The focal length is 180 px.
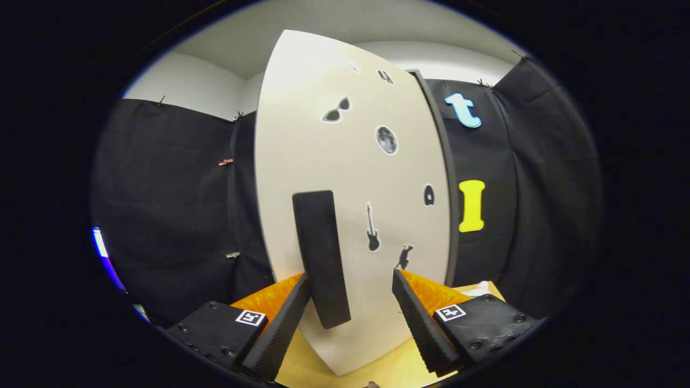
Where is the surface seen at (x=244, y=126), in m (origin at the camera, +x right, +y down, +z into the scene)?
(-0.696, -0.568, 0.922)

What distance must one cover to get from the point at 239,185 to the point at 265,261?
553mm

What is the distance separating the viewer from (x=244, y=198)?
3.066ft

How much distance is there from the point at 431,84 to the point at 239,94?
1.59 meters

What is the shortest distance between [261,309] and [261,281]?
1139mm

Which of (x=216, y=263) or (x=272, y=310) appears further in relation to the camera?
(x=216, y=263)

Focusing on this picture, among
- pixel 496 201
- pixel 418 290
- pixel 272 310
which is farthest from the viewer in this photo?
pixel 496 201

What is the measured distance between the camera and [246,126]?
919mm

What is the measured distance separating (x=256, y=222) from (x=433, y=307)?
3.399 feet

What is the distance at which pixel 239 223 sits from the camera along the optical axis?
94.5cm

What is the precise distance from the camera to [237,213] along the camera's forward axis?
94.2 cm

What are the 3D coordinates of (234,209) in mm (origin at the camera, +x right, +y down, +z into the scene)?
(-714, 59, 930)

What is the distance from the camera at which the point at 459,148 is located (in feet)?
2.50

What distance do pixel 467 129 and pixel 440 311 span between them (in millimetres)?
1034

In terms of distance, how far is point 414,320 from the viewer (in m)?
0.08

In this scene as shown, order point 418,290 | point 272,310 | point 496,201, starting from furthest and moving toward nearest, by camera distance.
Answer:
1. point 496,201
2. point 418,290
3. point 272,310

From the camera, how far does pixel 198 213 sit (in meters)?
0.72

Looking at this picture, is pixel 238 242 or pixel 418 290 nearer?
pixel 418 290

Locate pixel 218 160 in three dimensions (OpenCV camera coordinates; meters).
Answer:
(-0.816, -0.287, 0.850)

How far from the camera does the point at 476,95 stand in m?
0.68

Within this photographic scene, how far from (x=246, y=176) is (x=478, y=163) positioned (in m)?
1.33

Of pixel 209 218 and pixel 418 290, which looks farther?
pixel 209 218

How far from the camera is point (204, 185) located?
76.8cm
